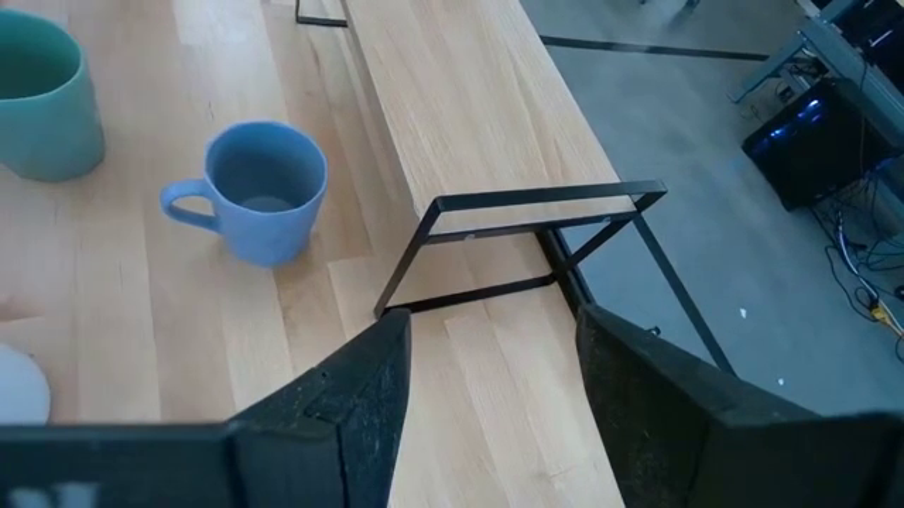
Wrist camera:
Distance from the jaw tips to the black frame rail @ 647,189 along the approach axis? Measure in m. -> 0.258 metres.
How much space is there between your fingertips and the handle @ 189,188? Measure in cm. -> 29.6 centimetres.
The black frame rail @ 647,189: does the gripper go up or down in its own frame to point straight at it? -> Down.
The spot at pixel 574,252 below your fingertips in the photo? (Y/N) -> N.
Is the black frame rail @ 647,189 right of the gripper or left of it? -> Right.
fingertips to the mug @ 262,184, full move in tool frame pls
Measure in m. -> 0.176 metres left, 0.028 metres down, 0.305 metres forward.
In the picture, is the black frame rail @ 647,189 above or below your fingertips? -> Above.
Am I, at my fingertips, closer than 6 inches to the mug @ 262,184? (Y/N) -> N.
